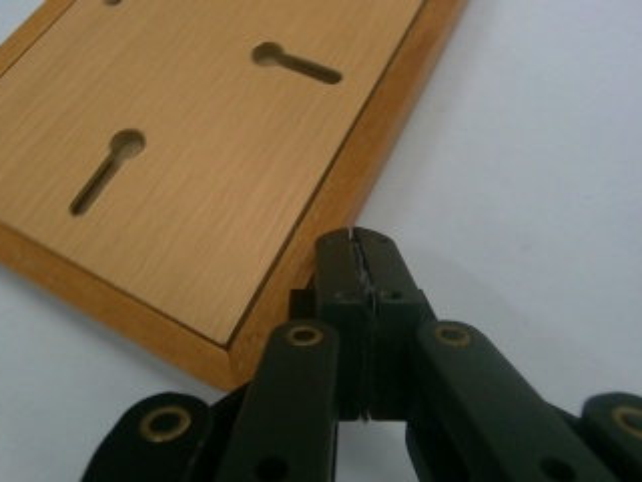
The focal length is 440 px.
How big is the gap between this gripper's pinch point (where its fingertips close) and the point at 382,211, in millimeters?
25

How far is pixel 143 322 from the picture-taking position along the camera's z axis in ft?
0.33

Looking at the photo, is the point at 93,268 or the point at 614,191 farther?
the point at 614,191

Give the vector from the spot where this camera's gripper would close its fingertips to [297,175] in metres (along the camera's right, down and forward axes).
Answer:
(-0.013, -0.024, 0.004)

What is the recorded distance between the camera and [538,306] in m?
0.12

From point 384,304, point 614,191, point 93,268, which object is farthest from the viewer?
point 614,191

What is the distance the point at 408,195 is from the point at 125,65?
103 mm

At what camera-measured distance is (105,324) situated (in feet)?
0.34

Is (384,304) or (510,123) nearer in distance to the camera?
(384,304)

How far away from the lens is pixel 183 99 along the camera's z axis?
0.14m

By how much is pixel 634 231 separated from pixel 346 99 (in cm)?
9.2

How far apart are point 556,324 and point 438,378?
7.4cm

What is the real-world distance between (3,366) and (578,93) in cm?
19.5

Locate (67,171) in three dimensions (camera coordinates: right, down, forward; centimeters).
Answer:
(-7.3, -2.0, 12.3)

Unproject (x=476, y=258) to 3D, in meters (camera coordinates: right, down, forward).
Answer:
(0.045, 0.005, 0.126)

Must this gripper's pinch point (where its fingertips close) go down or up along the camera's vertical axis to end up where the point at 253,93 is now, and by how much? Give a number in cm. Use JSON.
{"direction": "up", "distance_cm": 5.2}

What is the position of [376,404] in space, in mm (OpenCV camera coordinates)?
(9, 28, 75)

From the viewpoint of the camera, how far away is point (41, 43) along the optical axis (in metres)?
0.15

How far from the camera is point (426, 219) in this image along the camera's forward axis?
130 millimetres

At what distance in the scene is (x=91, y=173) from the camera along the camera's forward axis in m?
0.12

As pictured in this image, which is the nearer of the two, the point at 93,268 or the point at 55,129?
the point at 93,268

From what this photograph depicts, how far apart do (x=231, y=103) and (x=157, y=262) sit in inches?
2.18

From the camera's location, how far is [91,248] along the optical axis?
0.361 ft

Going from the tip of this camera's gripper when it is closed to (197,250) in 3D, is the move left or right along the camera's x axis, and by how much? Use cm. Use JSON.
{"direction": "left", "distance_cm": 3.8}

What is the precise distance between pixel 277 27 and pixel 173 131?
0.174 feet

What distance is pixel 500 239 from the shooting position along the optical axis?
5.02 inches

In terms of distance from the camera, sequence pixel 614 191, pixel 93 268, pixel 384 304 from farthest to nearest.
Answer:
pixel 614 191, pixel 93 268, pixel 384 304
